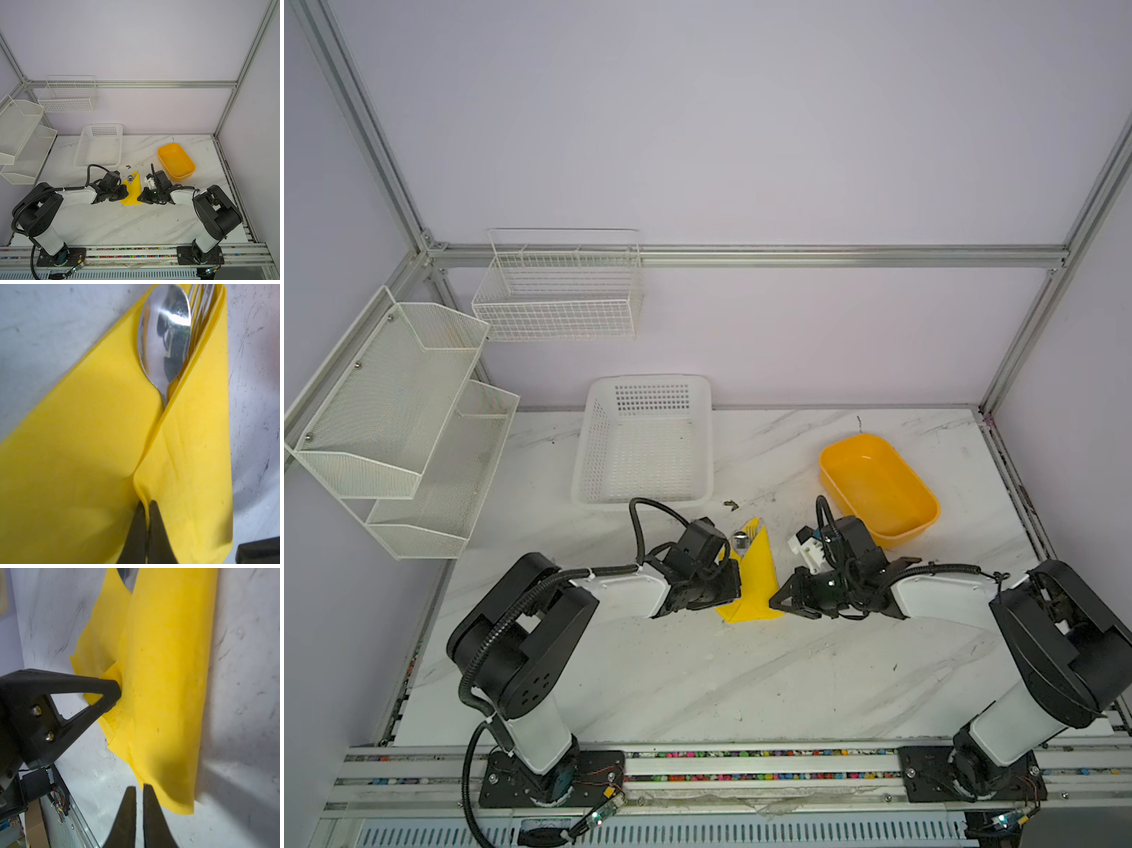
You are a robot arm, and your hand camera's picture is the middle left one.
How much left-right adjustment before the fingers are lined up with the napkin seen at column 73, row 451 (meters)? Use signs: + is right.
-0.033
